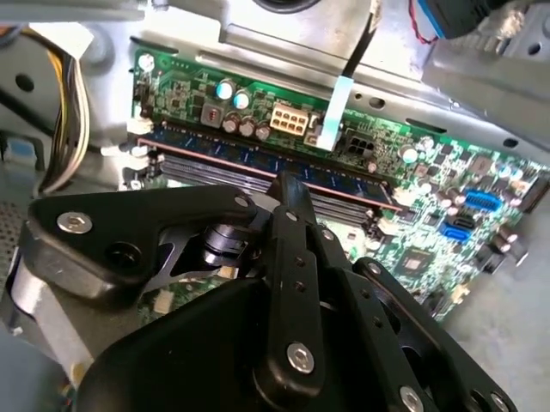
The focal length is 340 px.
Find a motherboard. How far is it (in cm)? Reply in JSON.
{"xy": [430, 203], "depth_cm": 21.1}
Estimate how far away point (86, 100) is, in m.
0.193
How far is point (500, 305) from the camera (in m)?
0.217
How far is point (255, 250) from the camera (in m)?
0.113
